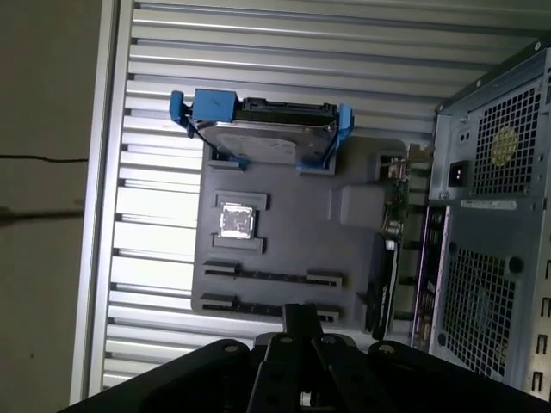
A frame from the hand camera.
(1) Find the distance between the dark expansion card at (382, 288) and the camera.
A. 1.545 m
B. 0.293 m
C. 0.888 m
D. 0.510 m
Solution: B
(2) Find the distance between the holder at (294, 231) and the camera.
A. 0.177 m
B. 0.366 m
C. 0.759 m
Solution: B
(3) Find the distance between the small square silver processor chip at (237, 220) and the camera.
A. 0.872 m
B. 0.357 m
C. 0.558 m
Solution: B
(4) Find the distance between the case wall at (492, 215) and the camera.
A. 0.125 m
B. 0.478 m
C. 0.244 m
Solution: C
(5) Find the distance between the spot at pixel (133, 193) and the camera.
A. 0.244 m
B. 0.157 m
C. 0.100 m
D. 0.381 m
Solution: D
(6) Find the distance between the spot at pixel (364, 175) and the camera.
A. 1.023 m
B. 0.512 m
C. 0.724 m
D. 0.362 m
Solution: D
